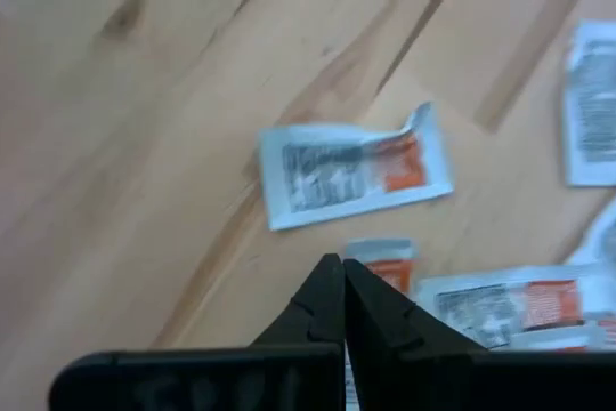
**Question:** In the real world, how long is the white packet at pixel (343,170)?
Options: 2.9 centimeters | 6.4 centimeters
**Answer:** 6.4 centimeters

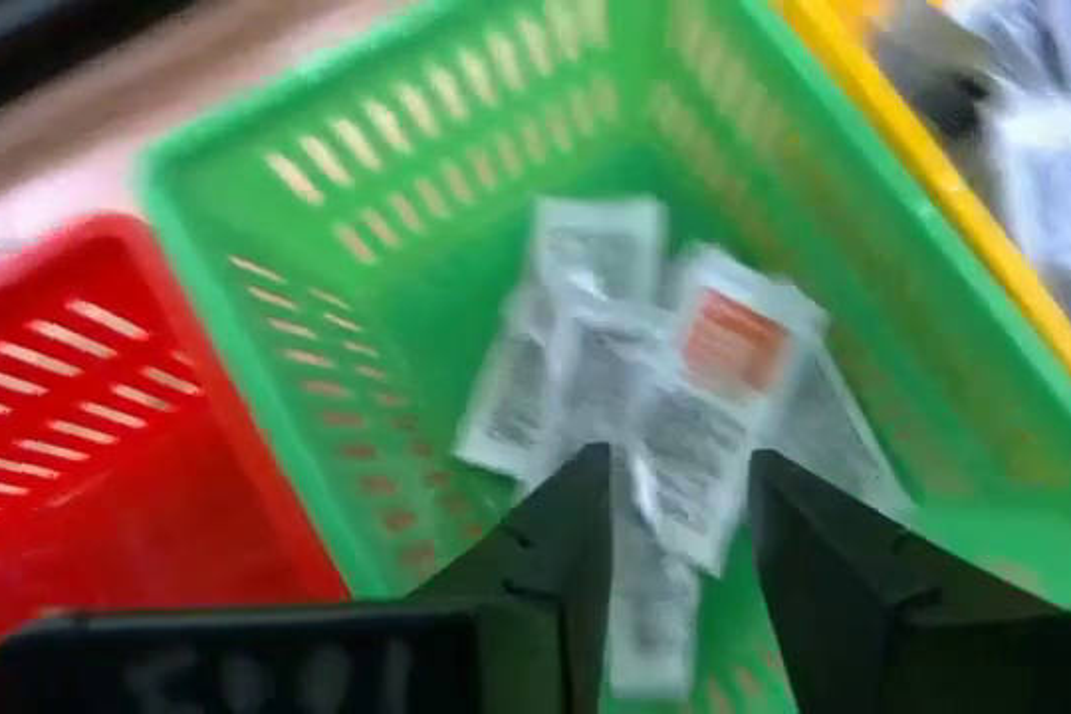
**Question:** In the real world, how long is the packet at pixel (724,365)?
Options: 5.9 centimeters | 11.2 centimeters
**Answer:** 5.9 centimeters

